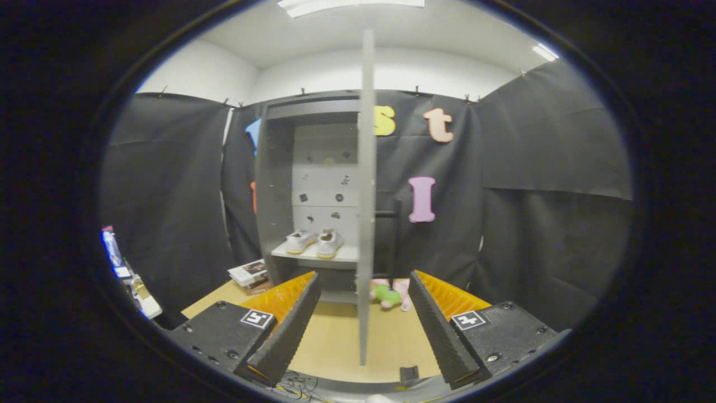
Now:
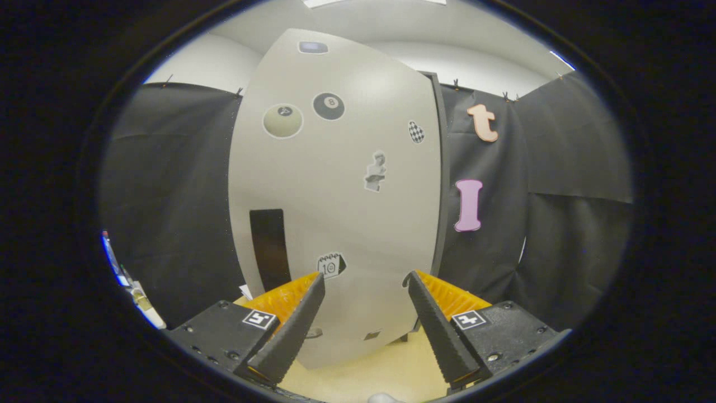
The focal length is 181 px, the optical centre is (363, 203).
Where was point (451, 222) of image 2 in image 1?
[405, 214]
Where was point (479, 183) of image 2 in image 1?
[431, 180]
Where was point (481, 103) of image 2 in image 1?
[439, 107]
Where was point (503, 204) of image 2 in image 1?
[457, 198]
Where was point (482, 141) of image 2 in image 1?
[436, 142]
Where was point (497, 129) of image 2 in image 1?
[453, 130]
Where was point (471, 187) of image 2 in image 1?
[423, 183]
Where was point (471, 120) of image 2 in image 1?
[427, 123]
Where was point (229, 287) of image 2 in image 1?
[221, 275]
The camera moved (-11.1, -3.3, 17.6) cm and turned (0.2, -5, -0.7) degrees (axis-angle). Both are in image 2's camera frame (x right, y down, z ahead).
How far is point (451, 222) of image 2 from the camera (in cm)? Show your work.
In image 1: (405, 214)
Lens distortion: too large to triangulate
Depth ≈ 86.5 cm
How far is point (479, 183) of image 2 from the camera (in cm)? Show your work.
In image 1: (431, 180)
Lens distortion: too large to triangulate
Depth ≈ 80.7 cm
